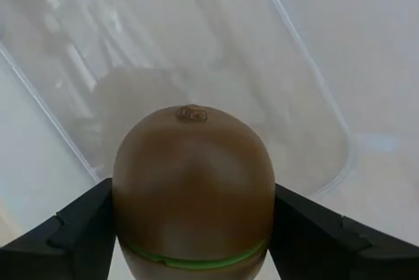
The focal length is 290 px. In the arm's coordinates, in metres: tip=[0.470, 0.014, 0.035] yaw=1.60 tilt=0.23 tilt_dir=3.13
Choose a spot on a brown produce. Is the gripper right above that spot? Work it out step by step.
Brown produce: pixel (192, 196)
Spot straight below the gripper: (194, 195)
Gap right in the picture ~ -0.003 m
Gap up in the picture ~ 0.009 m
Picture right, in the arm's axes = (cos(yaw), sin(yaw)) = (cos(1.60), sin(1.60)) = (-0.029, 1.000)
Picture up, in the arm's axes = (-sin(yaw), cos(yaw)) = (-1.000, -0.029)
Move = gap right * picture right + gap up * picture up = -0.003 * (-0.029, 1.000) + 0.009 * (-1.000, -0.029) = (-0.009, -0.003) m
Target = tip + move = (0.470, 0.014) + (-0.009, -0.003) = (0.461, 0.011) m
Distance to move = sqrt((-0.009)**2 + (-0.003)**2) = 0.009 m
Lined up (within 0.02 m)? 0.009 < 0.02, so yes
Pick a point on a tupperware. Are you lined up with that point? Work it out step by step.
Tupperware: pixel (308, 116)
Spot straight below the gripper: (194, 195)
Gap right in the picture ~ 0.060 m
Gap up in the picture ~ 0.029 m
Picture right, in the arm's axes = (cos(yaw), sin(yaw)) = (cos(1.60), sin(1.60)) = (-0.029, 1.000)
Picture up, in the arm's axes = (-sin(yaw), cos(yaw)) = (-1.000, -0.029)
Move = gap right * picture right + gap up * picture up = 0.060 * (-0.029, 1.000) + 0.029 * (-1.000, -0.029) = (-0.031, 0.059) m
Target = tip + move = (0.470, 0.014) + (-0.031, 0.059) = (0.439, 0.073) m
Distance to move = sqrt((-0.031)**2 + 0.059**2) = 0.067 m
Lined up (within 0.02 m)? 0.067 >= 0.02, so no
